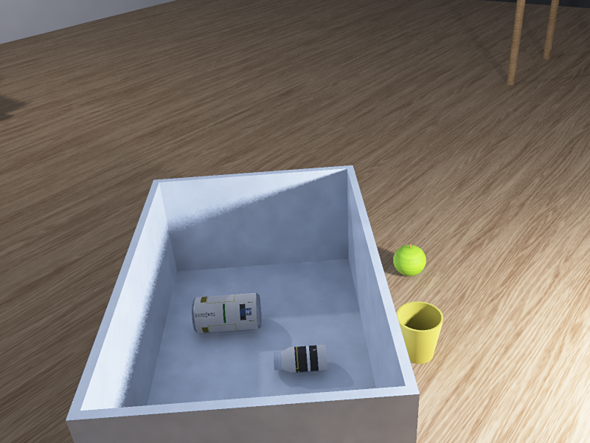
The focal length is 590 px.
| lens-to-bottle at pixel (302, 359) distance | 976 mm. |
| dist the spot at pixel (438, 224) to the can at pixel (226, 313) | 584 mm. |
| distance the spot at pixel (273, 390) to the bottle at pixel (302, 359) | 68 mm. |
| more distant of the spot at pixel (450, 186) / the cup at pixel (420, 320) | The spot at pixel (450, 186). |
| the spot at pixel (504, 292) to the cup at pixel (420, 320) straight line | 233 mm. |
